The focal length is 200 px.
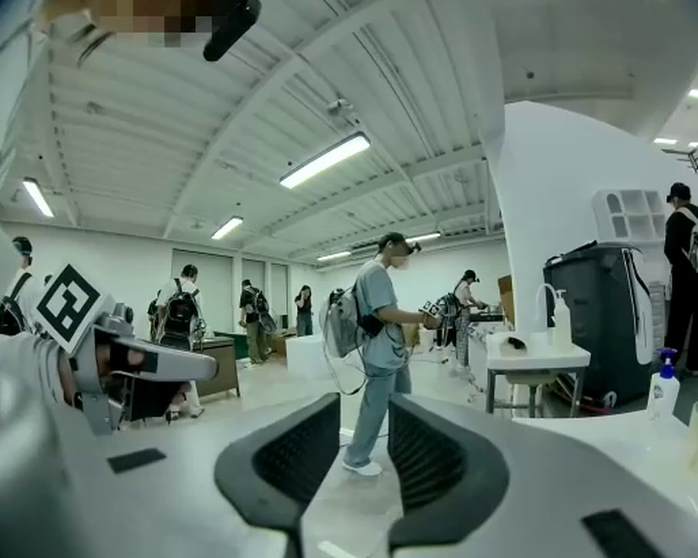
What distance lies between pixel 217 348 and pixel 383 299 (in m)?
2.178

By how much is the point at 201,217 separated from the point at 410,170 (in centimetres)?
344.2

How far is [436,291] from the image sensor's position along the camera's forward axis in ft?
13.314

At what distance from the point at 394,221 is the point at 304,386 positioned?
10.954 feet

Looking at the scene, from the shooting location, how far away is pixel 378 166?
2428 mm

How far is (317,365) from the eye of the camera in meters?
2.965

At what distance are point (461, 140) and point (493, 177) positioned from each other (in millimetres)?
694

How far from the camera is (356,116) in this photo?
1.495 metres

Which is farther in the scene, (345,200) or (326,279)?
(326,279)

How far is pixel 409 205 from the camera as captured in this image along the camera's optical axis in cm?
340.6

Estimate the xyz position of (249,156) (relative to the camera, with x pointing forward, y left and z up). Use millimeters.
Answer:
(2095, 1148, 1403)

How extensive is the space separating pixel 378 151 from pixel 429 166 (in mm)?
647

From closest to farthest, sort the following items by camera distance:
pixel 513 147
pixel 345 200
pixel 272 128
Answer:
pixel 513 147 → pixel 272 128 → pixel 345 200

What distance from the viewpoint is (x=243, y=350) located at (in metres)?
3.998

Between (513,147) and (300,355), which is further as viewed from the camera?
(300,355)

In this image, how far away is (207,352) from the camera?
2080 millimetres

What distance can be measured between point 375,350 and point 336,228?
3421 mm

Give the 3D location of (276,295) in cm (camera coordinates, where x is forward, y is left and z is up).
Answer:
(461.1, 166.7, -36.1)

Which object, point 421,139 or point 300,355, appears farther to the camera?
point 300,355

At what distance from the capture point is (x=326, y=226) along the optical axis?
13.042 ft

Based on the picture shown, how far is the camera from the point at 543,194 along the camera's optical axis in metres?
1.273

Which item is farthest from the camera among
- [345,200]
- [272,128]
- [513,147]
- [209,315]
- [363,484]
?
[209,315]

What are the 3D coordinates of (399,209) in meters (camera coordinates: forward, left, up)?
(3.531, -0.894, 1.246)
